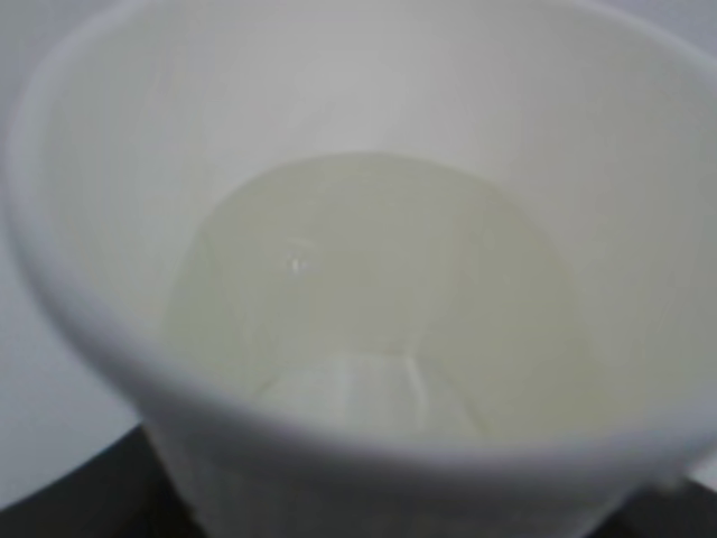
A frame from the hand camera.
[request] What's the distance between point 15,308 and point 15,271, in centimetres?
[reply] 2.3 centimetres.
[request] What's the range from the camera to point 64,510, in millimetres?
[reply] 67 millimetres.
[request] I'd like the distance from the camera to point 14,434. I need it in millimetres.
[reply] 174 millimetres.
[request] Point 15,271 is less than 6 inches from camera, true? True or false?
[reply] False.
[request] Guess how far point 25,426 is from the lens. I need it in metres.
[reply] 0.177 metres.
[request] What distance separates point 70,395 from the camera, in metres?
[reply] 0.188 metres.
